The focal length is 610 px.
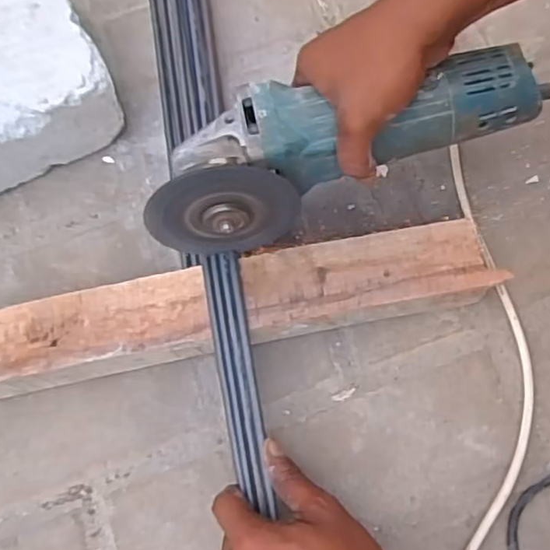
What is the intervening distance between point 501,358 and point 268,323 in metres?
0.18

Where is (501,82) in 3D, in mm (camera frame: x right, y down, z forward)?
(152, -129, 402)

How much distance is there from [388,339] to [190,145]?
0.661 ft

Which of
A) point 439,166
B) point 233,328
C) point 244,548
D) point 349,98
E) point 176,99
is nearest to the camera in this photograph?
point 244,548

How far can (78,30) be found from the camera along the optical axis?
0.54 metres

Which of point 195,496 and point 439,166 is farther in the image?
point 439,166

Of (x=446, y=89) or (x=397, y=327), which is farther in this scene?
(x=397, y=327)

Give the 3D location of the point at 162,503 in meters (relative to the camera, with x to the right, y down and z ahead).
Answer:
(-0.079, 0.166, 0.451)

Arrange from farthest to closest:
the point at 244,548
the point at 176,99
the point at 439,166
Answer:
the point at 176,99 > the point at 439,166 > the point at 244,548

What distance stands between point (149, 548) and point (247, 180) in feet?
0.87

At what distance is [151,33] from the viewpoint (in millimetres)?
629

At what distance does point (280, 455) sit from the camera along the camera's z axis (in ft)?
1.30

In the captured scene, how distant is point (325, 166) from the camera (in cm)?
43.0

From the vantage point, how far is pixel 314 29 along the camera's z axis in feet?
1.99

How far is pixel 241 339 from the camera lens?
44.1cm

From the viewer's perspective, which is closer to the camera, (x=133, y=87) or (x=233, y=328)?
(x=233, y=328)

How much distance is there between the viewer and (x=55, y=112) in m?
0.52

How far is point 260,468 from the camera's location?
399 millimetres

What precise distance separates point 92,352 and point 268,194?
0.17m

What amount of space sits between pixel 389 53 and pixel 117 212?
0.935 feet

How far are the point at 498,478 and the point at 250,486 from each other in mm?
178

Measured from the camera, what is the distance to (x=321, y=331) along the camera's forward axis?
0.48 m

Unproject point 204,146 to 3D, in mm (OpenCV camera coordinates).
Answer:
(-43, -82, 420)
